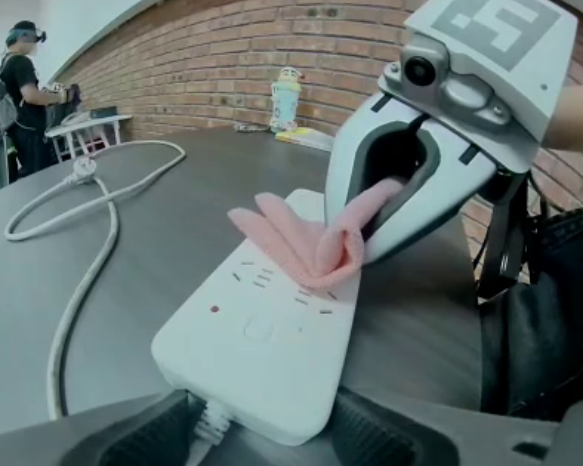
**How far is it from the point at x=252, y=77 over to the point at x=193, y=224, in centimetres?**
Roughly 94.9 cm in a straight line.

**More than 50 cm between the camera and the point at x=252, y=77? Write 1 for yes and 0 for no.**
1

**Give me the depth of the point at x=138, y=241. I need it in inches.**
7.2 in from the camera.

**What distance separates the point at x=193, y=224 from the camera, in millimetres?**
That's 220 mm.

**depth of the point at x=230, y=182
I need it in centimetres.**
It's roughly 33.0 cm from the lens.

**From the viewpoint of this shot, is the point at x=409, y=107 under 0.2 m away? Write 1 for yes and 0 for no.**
1

